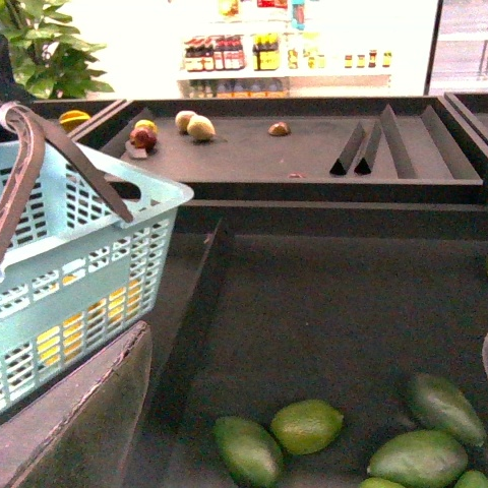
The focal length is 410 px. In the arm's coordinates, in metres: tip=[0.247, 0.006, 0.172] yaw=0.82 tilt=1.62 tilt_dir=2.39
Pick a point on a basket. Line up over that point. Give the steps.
Basket: at (61, 264)
Going straight down, the gripper lands: below the picture
Offset right in the picture ≈ -0.210 m
Offset up in the picture ≈ 0.232 m
Picture right, in the arm's axes = (cos(yaw), sin(yaw)) = (cos(0.82), sin(0.82)) = (0.682, 0.731)
Picture up, in the arm's axes = (-sin(yaw), cos(yaw)) = (-0.731, 0.682)
Move = offset right * picture right + offset up * picture up = -0.210 * (0.682, 0.731) + 0.232 * (-0.731, 0.682) = (-0.313, 0.005) m
New position = tip + move = (0.247, 0.006) + (-0.313, 0.005) = (-0.066, 0.011) m
Distance to move = sqrt((-0.313)^2 + 0.005^2) = 0.313 m
Already lined up (within 0.02 m)? 0.313 >= 0.02, so no
